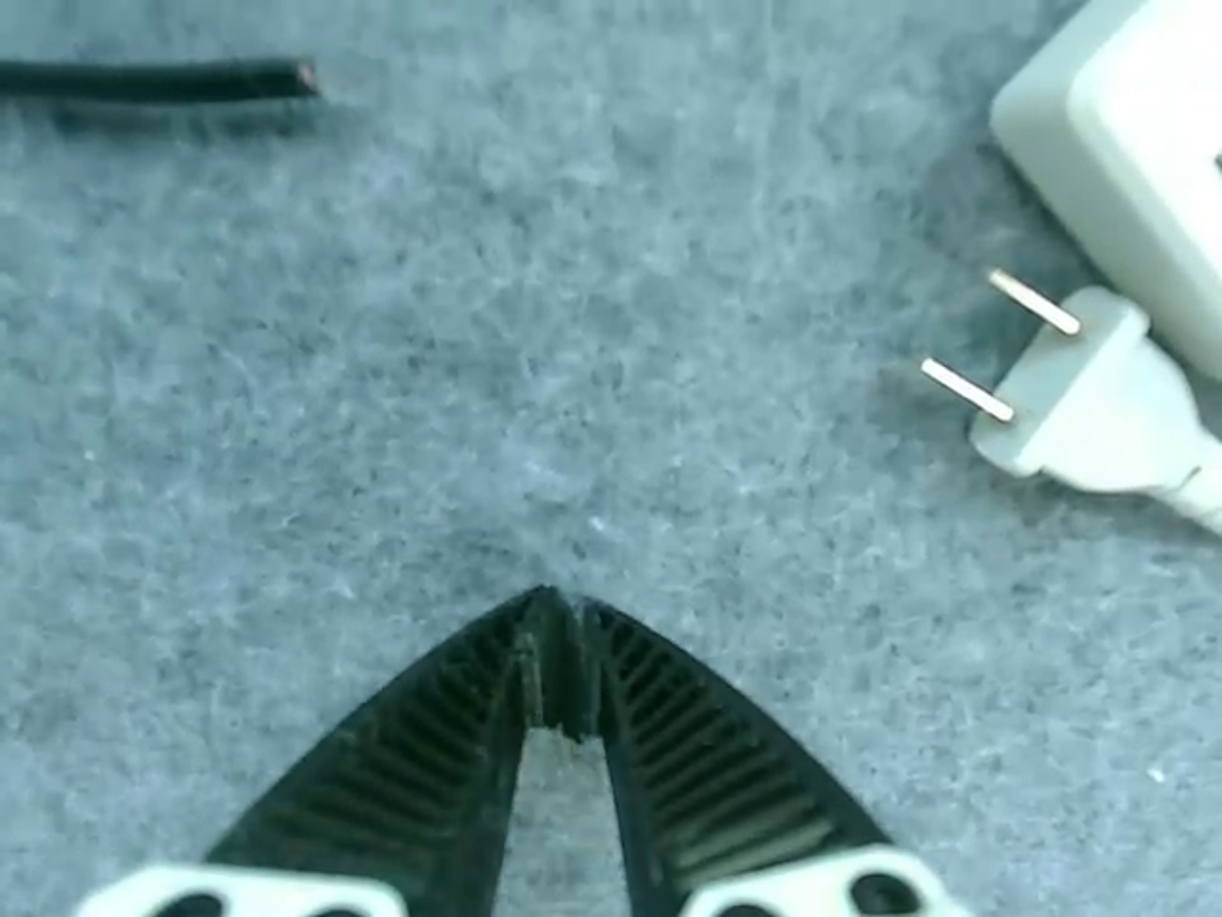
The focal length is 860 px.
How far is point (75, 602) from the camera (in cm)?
12.0
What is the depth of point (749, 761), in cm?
9.2
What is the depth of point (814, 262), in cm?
11.0
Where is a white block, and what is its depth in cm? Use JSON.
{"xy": [1127, 132], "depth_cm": 8.6}
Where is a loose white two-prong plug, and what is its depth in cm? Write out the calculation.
Pixel: (1081, 392)
Endpoints: (1062, 481), (1115, 295)
Size in pixels = √((1115 − 1062)² + (481 − 295)²) = 193 px
Actual size ≈ 2.3 cm
Depth = focal length × actual size ÷ size in pixels = 860 × 2.3 ÷ 193 = 10.2 cm
